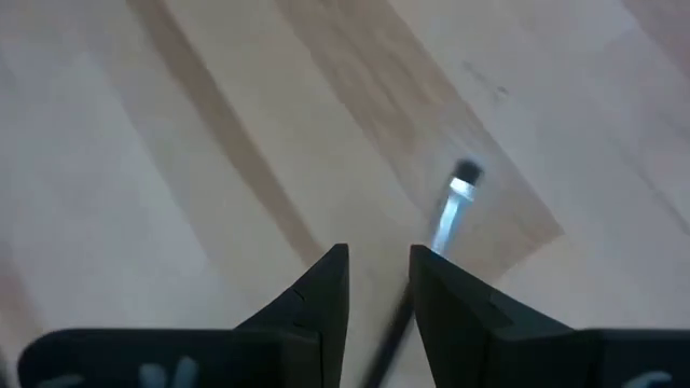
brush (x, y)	(x=453, y=205)
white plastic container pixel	Not visible
